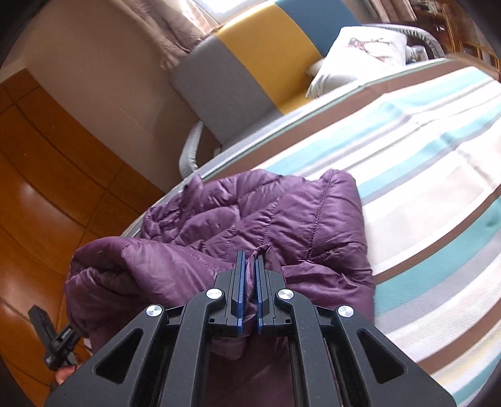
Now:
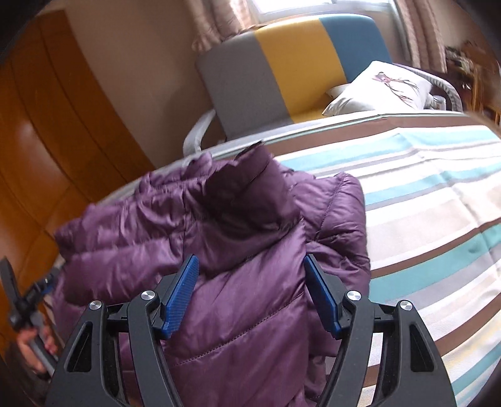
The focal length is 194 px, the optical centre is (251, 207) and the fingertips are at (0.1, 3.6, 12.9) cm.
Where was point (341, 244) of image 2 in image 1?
[336, 260]
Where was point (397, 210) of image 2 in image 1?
[400, 195]
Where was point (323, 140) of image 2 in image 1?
[309, 130]
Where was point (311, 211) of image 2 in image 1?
[298, 227]
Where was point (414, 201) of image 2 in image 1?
[417, 178]
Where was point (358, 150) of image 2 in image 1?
[347, 132]
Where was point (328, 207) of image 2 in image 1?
[317, 218]
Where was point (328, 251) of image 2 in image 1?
[323, 271]
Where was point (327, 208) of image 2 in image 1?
[316, 220]
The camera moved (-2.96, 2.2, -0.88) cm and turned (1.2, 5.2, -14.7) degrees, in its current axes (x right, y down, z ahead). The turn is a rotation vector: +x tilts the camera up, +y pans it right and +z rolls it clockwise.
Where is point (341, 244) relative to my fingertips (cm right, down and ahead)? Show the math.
Match in image 1: (336, 260)
Lens distortion: small
Corrected for the turn = (336, 260) rotated by (-1.2, -5.2, 14.7) degrees = (300, 280)
Disparity in x = 300 - 341 = -41 px
Pixels from centre = 300 - 251 = 49 px
Depth = (focal length * move right - pixels from centre * move ahead) / disparity = (194 * (-2.96) - 49 * (-0.88)) / (-41) = (-574.24 - (-43.12)) / (-41) = -531.12 / (-41) = 13.0 cm
Right of the camera ~ 6.6 cm
Down from the camera ~ 2.7 cm
Offset = (right, down, depth) - fingertips = (6.6, 2.7, 13.0) - (0.1, 3.6, 12.9) = (6.5, -0.9, 0.1) cm
Between the fingers? no
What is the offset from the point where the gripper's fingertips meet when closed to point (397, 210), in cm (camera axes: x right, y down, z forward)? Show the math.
Match in image 1: (400, 195)
Lens distortion: too large to triangulate
Estimated depth ~ 15.7 cm
Right of the camera ~ 15.1 cm
Down from the camera ~ 0.3 cm
Offset = (right, down, depth) - fingertips = (15.1, 0.3, 15.7) - (0.1, 3.6, 12.9) = (15.0, -3.3, 2.8) cm
Between the fingers? no
